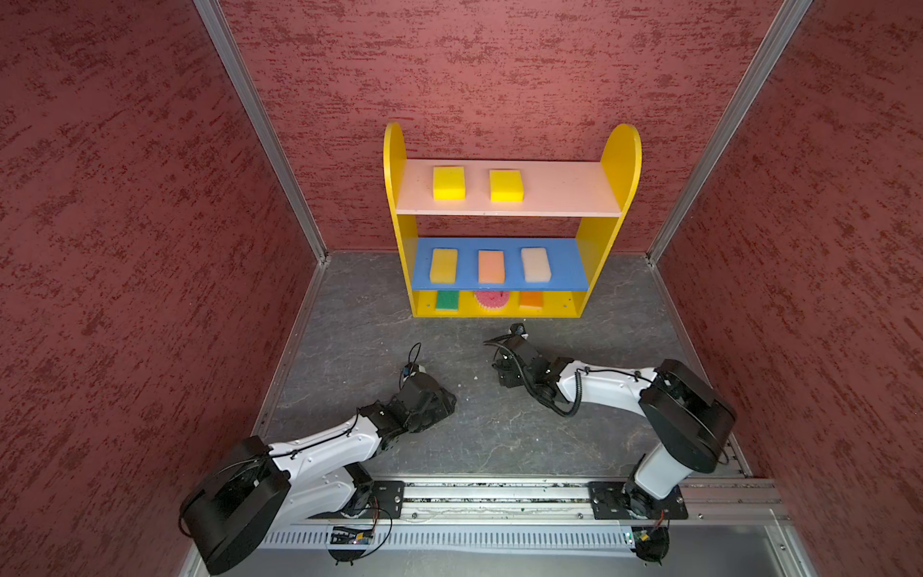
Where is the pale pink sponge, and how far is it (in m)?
(536, 263), 0.991 m
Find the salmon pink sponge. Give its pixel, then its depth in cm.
(491, 263), 98.3 cm
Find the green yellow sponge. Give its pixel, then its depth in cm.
(447, 300), 107.1 cm
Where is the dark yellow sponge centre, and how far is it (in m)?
(443, 268), 0.980 m
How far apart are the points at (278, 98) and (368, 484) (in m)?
0.924
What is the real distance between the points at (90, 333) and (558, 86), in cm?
100.3
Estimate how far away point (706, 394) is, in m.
0.490
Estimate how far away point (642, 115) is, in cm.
90.1
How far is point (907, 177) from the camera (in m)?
0.544
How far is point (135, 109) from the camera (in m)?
0.580
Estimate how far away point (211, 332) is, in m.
0.752
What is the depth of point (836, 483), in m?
0.643
